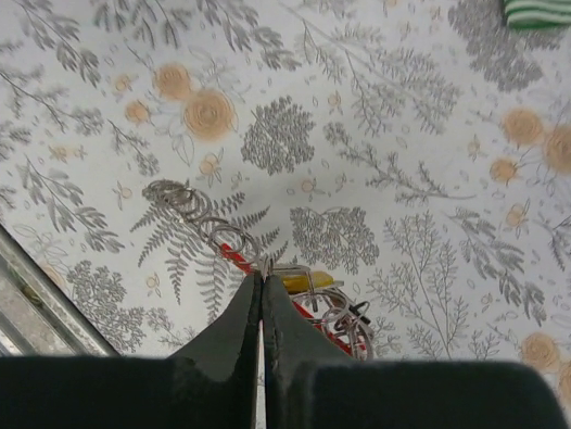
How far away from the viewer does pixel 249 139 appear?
34.1cm

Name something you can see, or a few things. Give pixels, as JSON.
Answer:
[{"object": "yellow key", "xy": [304, 281]}, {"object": "keyring", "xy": [335, 339]}]

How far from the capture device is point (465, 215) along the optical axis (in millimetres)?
341

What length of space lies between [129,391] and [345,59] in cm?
35.2

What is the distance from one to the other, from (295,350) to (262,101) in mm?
287

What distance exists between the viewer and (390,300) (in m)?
0.333

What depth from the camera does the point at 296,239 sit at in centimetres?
33.5

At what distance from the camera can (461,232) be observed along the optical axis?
0.340 metres

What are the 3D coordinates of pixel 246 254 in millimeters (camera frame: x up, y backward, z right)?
(-31, -330, -30)

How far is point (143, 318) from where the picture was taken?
0.325 metres

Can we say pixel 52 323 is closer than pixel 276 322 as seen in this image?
No

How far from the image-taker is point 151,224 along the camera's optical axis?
1.088ft

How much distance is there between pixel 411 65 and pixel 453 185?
102mm

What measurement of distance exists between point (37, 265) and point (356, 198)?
10.20 inches

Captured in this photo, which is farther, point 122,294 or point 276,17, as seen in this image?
point 276,17

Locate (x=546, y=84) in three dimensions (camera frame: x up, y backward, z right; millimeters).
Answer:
(105, -353, 210)

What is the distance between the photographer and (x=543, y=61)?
1.165 ft
